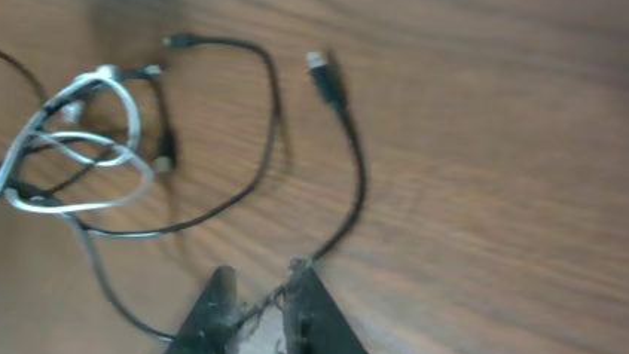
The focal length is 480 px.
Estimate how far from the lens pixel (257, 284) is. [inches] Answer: 13.4 in
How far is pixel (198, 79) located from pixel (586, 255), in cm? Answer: 29.5 cm
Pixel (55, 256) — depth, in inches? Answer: 16.1 in
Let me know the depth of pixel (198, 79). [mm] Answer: 396 mm
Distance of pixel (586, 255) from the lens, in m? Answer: 0.283 m
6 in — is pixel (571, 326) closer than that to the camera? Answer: No
